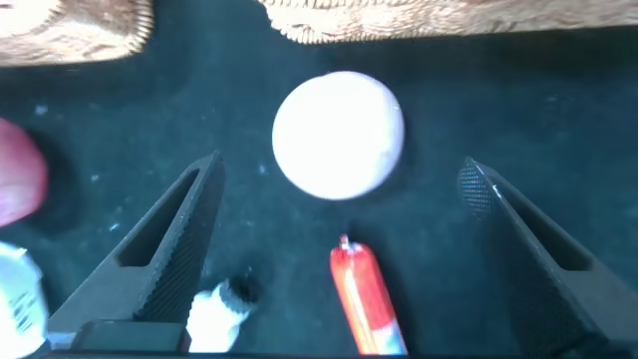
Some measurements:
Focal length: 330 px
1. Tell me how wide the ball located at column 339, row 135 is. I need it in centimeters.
Approx. 6.6 cm
